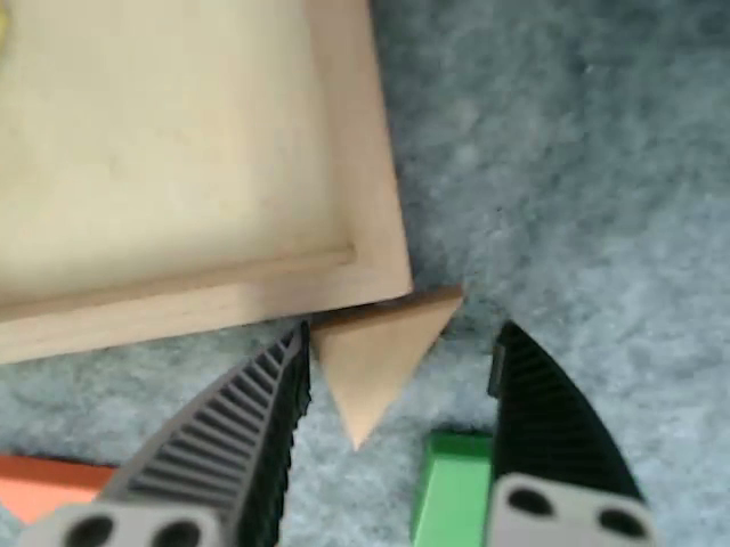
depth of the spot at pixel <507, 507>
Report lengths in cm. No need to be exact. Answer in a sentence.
From the viewpoint of this photo, the spot at pixel <507, 507> is 7cm away.

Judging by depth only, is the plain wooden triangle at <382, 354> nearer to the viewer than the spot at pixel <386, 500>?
yes

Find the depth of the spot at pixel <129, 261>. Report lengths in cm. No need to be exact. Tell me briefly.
The spot at pixel <129, 261> is at a depth of 13cm.

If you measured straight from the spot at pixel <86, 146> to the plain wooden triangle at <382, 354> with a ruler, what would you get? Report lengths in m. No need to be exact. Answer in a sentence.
The direct distance between the spot at pixel <86, 146> and the plain wooden triangle at <382, 354> works out to 0.08m.

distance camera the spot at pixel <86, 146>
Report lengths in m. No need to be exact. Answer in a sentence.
The estimated depth of the spot at pixel <86, 146> from the camera is 0.12m.

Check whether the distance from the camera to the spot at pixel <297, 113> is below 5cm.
no

